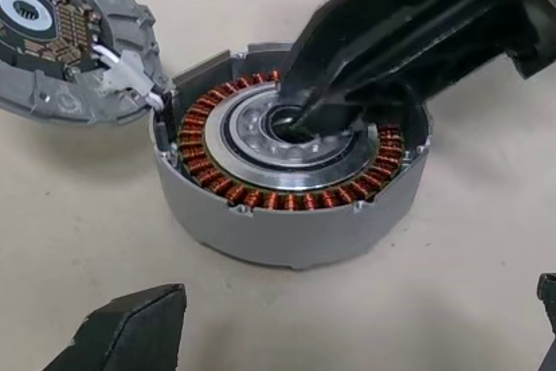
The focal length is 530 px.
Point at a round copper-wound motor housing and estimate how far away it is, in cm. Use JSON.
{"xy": [267, 200], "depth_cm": 15.5}
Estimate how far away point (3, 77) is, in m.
0.135
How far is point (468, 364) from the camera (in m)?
0.149
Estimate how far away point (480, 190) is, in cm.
19.4
